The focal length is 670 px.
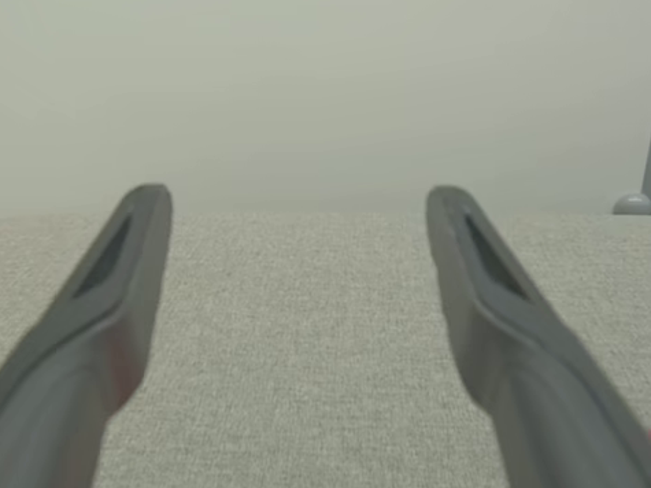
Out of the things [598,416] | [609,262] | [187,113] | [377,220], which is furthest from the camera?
[187,113]

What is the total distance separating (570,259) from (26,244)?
0.36m

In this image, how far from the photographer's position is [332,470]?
0.903 ft

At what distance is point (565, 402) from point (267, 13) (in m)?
0.68

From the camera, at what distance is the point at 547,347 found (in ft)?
0.25

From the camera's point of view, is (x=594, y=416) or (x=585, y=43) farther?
(x=585, y=43)

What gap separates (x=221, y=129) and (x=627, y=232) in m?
0.47

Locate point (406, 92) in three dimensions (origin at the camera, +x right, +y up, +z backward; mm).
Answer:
(87, 164, -721)

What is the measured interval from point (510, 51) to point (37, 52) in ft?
1.72

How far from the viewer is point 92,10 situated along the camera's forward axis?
0.71 m

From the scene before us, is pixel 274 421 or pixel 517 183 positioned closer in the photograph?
pixel 274 421

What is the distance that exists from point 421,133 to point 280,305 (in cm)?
42.3

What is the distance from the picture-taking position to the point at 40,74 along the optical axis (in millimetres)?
754

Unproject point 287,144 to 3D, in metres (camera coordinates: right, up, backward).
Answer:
(-0.045, 0.114, -0.769)

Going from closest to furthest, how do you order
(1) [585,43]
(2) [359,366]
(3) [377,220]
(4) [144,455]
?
(4) [144,455] < (2) [359,366] < (3) [377,220] < (1) [585,43]

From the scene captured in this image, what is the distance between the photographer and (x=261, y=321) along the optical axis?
360 millimetres

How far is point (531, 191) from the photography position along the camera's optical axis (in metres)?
0.77

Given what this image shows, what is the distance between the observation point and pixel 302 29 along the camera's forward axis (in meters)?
0.70

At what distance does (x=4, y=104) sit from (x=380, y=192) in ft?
1.50

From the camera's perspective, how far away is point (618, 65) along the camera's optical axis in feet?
2.24

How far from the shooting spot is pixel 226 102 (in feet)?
2.45

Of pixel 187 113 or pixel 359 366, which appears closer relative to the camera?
pixel 359 366

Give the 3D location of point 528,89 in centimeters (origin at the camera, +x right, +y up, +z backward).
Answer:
(21.5, 16.4, -70.6)
